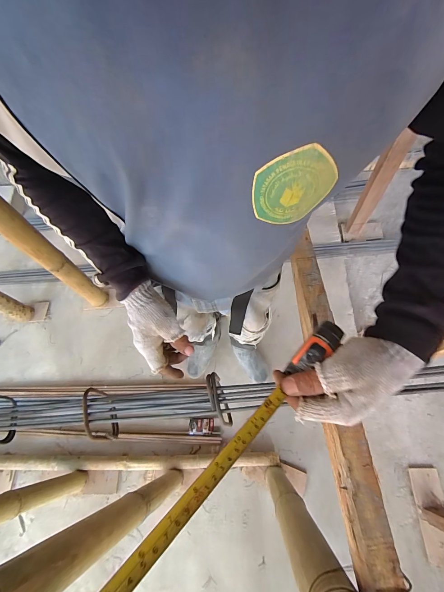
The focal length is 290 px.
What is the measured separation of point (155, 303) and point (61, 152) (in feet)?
0.767

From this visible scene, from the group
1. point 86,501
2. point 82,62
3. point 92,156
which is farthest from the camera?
point 86,501

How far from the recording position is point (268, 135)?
7.60 inches

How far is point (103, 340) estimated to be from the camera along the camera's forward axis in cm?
140.3

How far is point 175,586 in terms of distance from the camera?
1014mm

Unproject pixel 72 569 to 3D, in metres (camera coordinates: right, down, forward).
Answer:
(-0.232, 0.426, 0.411)

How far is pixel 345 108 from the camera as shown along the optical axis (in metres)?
0.184

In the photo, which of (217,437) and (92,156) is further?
(217,437)

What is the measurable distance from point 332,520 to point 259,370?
23.57 inches

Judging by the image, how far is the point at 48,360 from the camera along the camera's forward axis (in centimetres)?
136.1

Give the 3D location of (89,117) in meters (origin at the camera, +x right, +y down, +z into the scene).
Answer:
(-0.083, -0.110, 0.184)

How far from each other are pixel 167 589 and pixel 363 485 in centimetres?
115.2

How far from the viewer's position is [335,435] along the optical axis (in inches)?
15.60

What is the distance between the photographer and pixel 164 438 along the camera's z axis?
4.062ft

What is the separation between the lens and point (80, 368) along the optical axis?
1.359m

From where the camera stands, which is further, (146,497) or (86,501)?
(86,501)

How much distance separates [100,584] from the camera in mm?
978

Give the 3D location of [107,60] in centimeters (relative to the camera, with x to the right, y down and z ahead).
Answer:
(-6.0, -12.1, 15.5)

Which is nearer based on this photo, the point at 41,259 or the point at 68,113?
the point at 68,113

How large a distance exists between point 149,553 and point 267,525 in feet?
3.894

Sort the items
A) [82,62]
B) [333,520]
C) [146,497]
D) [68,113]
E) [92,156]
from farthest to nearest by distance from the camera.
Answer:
1. [333,520]
2. [146,497]
3. [92,156]
4. [68,113]
5. [82,62]

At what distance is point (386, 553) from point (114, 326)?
134.3cm

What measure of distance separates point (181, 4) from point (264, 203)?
0.136 meters
